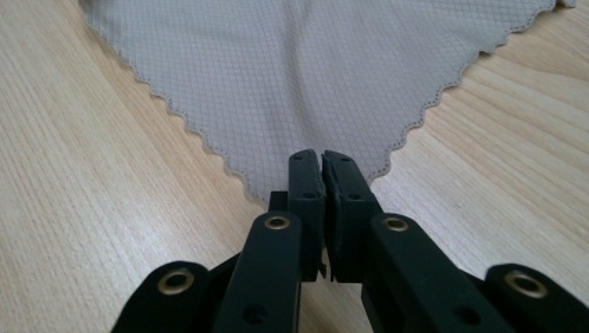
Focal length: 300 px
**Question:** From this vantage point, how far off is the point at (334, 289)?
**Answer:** Approximately 3.9 inches.

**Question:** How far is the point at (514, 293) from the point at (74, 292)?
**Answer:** Approximately 4.9 inches.

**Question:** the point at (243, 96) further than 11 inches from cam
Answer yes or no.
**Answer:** No.

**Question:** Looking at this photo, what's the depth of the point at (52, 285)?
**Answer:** Approximately 4.0 inches.

